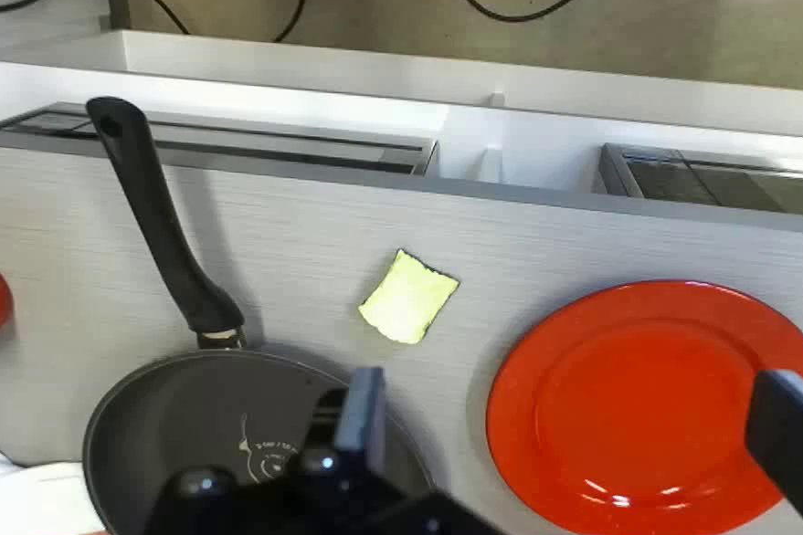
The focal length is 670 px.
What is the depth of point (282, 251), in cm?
52.8
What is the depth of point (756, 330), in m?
0.483
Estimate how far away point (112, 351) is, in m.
0.594
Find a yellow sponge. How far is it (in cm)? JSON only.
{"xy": [409, 298], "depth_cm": 51.3}
